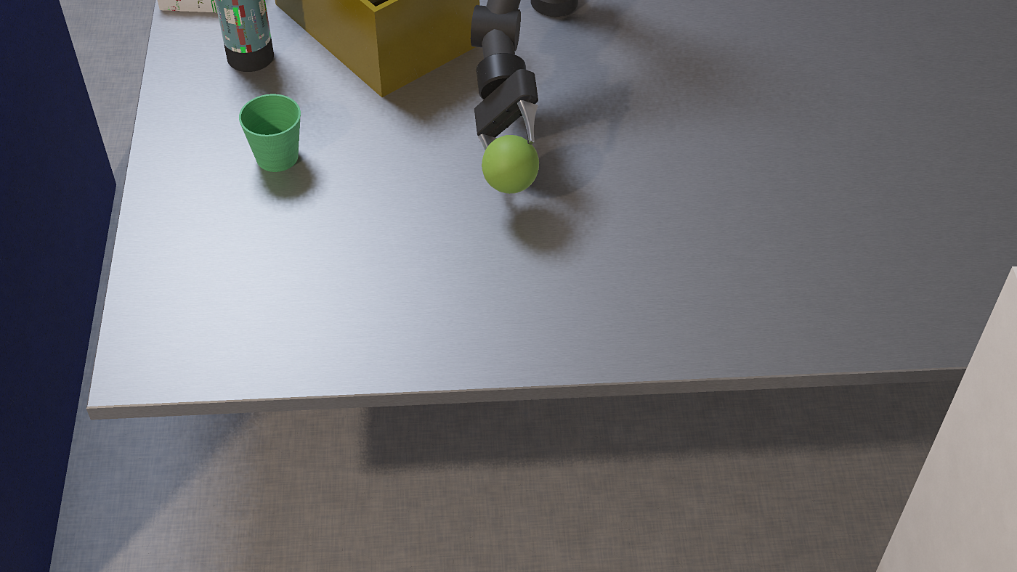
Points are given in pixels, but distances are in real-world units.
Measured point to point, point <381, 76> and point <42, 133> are 0.67 m apart.
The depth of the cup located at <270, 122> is 2.05 m.
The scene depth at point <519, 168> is 1.90 m.
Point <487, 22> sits 2.02 m from the camera.
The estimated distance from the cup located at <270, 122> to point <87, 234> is 0.75 m.
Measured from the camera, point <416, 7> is 2.07 m away.
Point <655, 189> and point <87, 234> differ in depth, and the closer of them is point <655, 189>.
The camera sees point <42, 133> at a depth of 2.37 m.
